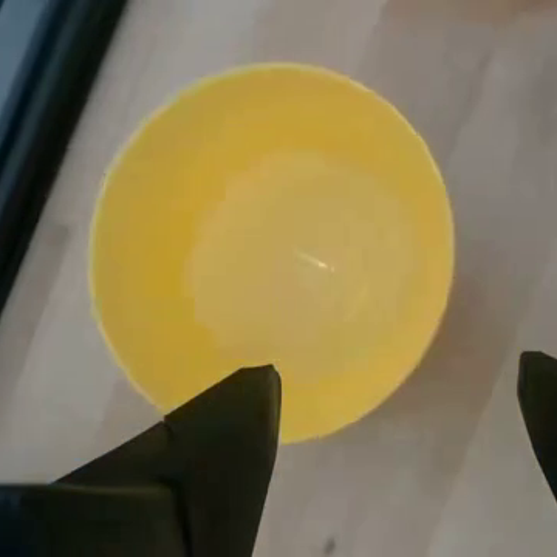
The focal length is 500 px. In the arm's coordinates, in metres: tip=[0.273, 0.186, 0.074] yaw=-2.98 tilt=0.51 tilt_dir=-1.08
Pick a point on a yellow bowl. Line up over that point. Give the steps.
Yellow bowl: at (273, 239)
Going straight down, the gripper lands at: (405, 364)
Offset right in the picture ~ -0.055 m
Offset up in the picture ~ 0.048 m
Picture right, in the arm's axes = (cos(yaw), sin(yaw)) = (cos(-2.98), sin(-2.98)) = (-0.987, -0.161)
Picture up, in the arm's axes = (-sin(yaw), cos(yaw)) = (0.161, -0.987)
Move = offset right * picture right + offset up * picture up = -0.055 * (-0.987, -0.161) + 0.048 * (0.161, -0.987) = (0.062, -0.039) m
Goal = tip + move = (0.273, 0.186) + (0.062, -0.039) = (0.335, 0.147) m
Length of the move = sqrt(0.062**2 + (-0.039)**2) = 0.073 m
Already lined up (within 0.02 m)? 0.073 >= 0.02, so no
